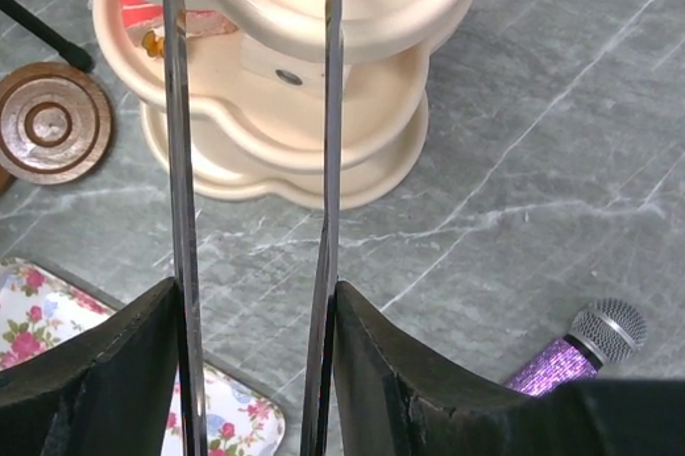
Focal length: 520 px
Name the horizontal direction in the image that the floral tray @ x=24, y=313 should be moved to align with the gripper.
right
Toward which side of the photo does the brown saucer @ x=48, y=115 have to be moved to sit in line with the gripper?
right
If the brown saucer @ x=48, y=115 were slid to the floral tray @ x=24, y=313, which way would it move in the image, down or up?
down
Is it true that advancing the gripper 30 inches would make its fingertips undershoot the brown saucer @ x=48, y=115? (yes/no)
no
